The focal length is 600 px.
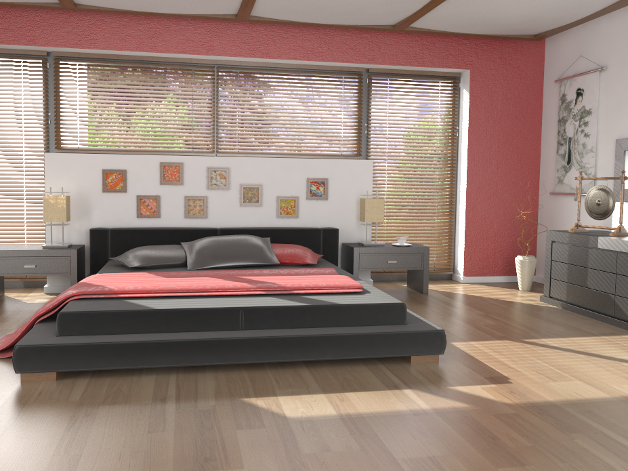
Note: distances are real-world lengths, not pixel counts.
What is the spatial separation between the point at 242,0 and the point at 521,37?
2709 mm

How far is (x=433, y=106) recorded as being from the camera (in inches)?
238

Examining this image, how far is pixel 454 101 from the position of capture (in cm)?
605

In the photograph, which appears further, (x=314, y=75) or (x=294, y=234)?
(x=314, y=75)

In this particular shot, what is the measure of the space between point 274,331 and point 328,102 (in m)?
3.20

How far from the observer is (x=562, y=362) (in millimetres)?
3357

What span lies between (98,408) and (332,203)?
11.2 feet

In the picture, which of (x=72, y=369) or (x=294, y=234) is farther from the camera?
(x=294, y=234)

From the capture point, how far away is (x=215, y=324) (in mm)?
3153

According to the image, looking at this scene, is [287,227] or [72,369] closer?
[72,369]

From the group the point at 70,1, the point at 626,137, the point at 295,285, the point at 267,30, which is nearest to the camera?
the point at 295,285

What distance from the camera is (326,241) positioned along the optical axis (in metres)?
5.42

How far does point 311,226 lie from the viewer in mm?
5573

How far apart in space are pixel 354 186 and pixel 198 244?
1.68 metres

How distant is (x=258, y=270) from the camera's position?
4233 millimetres

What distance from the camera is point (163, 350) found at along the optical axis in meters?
2.95

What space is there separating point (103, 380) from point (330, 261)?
9.32 feet

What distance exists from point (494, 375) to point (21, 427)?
2.21 meters

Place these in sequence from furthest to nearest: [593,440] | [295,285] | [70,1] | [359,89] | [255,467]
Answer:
[359,89] → [70,1] → [295,285] → [593,440] → [255,467]

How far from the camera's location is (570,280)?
4.77 metres

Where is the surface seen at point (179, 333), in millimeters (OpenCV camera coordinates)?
(-697, 504, 3098)

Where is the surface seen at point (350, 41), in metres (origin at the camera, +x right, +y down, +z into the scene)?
(0.34, -1.81, 5.61)

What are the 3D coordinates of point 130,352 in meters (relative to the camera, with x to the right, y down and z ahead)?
(-0.90, 0.57, 2.92)
